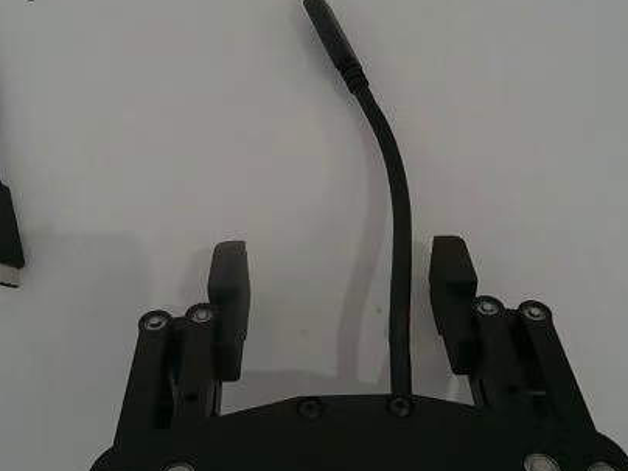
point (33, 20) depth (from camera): 20.6 centimeters.
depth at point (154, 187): 18.4 centimeters.
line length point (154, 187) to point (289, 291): 5.2 centimeters.
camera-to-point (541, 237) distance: 17.4 centimeters.
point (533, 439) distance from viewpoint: 9.8 centimeters.
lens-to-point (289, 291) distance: 17.3 centimeters.
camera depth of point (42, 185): 18.4 centimeters.
